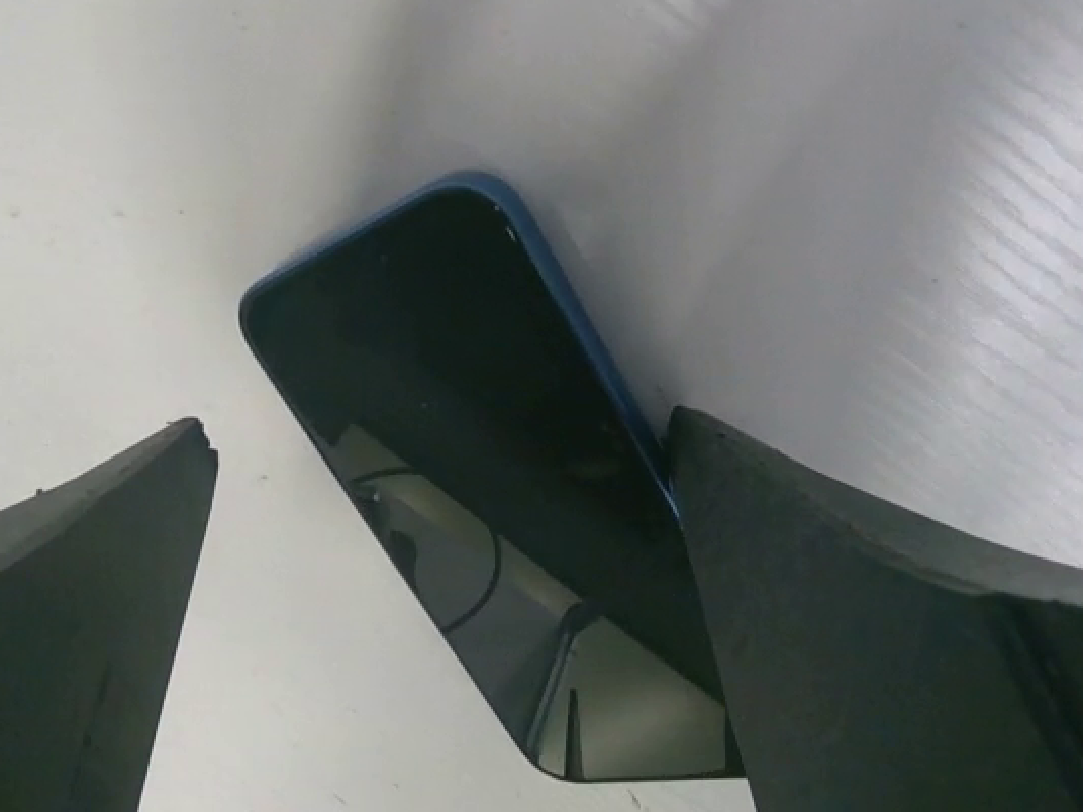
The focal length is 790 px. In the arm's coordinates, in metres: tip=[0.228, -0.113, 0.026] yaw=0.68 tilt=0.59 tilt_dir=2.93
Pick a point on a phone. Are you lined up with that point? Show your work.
Phone: pixel (431, 346)
Going straight down, the gripper lands at: (459, 409)
Error right in the image: about -0.005 m
Error up in the image: about 0.013 m
Image right, in the arm's axes = (cos(yaw), sin(yaw)) = (cos(0.68), sin(0.68)) = (0.778, 0.629)
Image up, in the arm's axes = (-sin(yaw), cos(yaw)) = (-0.629, 0.778)
Move = error right * image right + error up * image up = -0.005 * (0.778, 0.629) + 0.013 * (-0.629, 0.778) = (-0.012, 0.007) m
Goal = tip + move = (0.228, -0.113) + (-0.012, 0.007) = (0.216, -0.106) m
Distance to move = sqrt((-0.012)^2 + 0.007^2) = 0.014 m
Lined up (within 0.02 m)? 0.014 < 0.02, so yes
